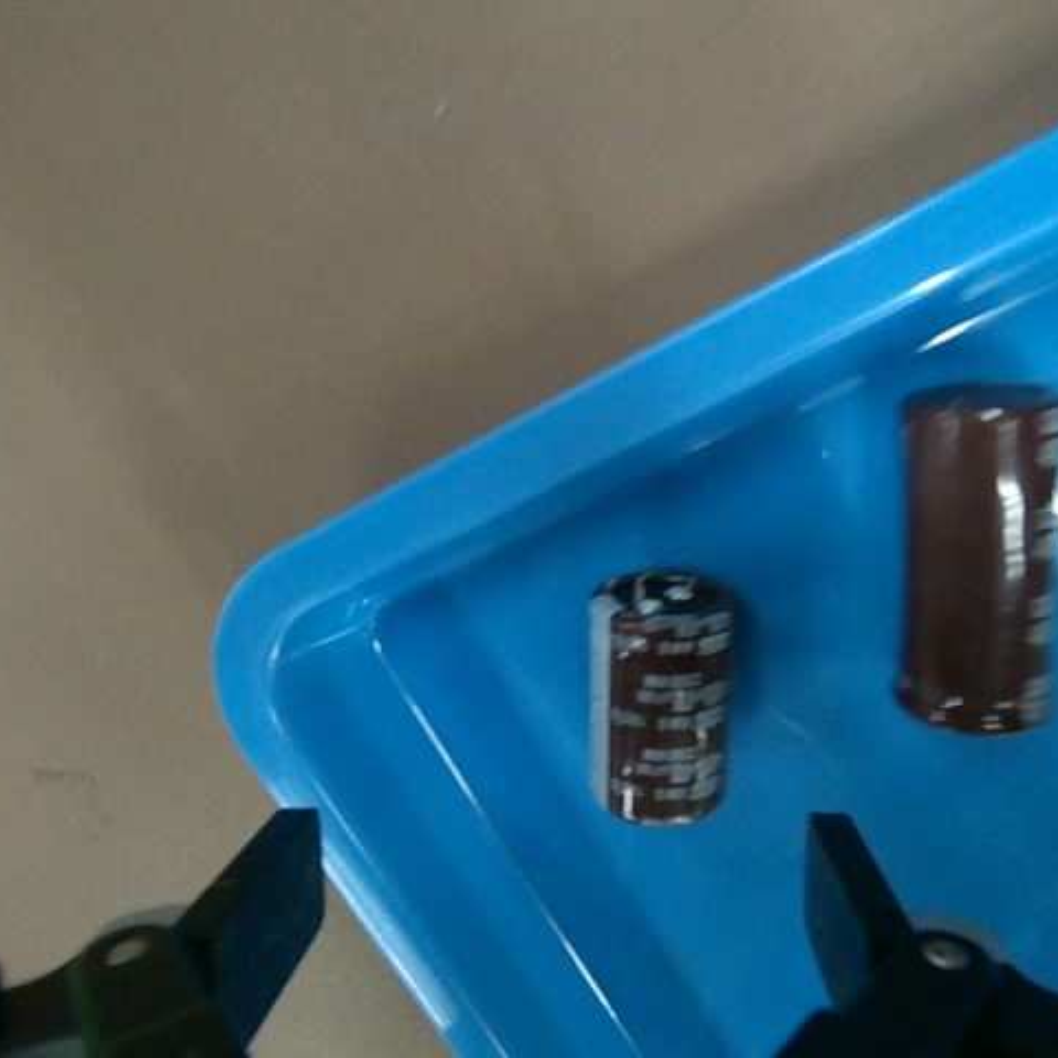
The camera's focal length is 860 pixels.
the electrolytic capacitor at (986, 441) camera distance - 14 centimetres
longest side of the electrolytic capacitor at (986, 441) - 6 centimetres
